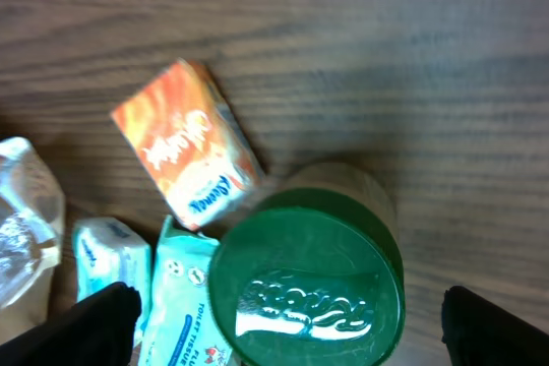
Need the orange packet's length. 7.5 cm
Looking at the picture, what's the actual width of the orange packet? 5.3 cm
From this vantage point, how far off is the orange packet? 16.3 cm
